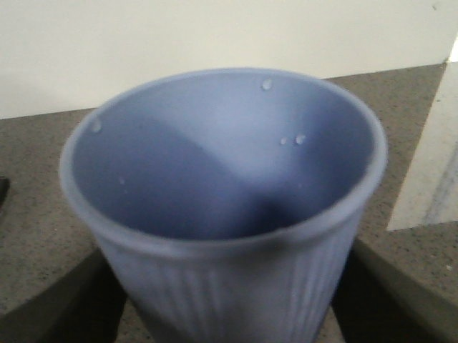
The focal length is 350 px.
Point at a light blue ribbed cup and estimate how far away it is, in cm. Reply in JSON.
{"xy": [220, 186], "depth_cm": 15.2}
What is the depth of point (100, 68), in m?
0.38
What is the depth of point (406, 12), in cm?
39.4
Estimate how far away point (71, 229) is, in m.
0.30
